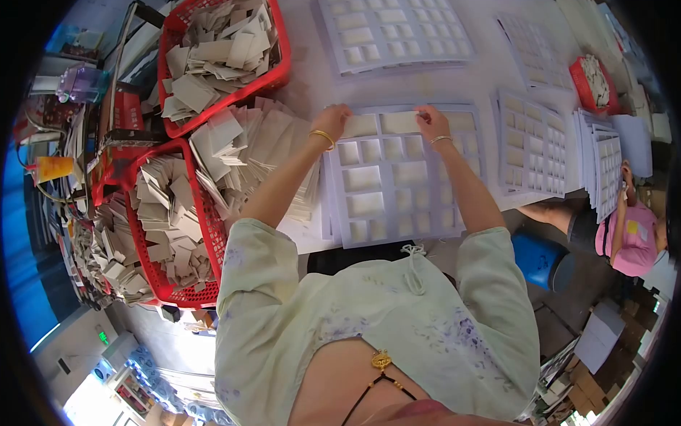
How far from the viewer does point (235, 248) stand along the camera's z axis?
0.283m

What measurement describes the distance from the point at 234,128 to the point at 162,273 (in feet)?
2.036

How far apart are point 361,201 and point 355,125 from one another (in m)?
0.189

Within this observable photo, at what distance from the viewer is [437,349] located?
205 millimetres

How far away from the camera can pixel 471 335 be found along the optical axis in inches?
8.01

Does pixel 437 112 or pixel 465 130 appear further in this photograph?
pixel 465 130

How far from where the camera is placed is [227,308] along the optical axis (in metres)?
0.229

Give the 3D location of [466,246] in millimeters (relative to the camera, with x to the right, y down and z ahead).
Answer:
(230, 61, 355)

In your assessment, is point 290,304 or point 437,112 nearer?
point 290,304

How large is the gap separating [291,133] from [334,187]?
0.174 metres

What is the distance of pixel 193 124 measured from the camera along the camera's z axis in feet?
1.397

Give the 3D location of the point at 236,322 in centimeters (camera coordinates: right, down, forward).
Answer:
(-12.0, 12.6, 21.4)

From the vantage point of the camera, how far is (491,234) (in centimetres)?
31.2

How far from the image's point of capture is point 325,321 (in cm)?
24.9

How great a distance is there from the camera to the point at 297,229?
65.0 cm

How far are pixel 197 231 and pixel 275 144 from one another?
36.2 cm

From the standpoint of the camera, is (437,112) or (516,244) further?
(516,244)

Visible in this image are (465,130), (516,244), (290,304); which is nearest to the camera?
(290,304)

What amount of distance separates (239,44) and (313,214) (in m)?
0.528

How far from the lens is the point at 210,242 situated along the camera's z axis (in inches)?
19.49

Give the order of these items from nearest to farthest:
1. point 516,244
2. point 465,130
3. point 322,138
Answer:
point 322,138
point 465,130
point 516,244

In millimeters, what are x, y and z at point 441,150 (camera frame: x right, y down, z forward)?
(216, -134, 430)

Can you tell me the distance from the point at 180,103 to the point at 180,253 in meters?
0.464
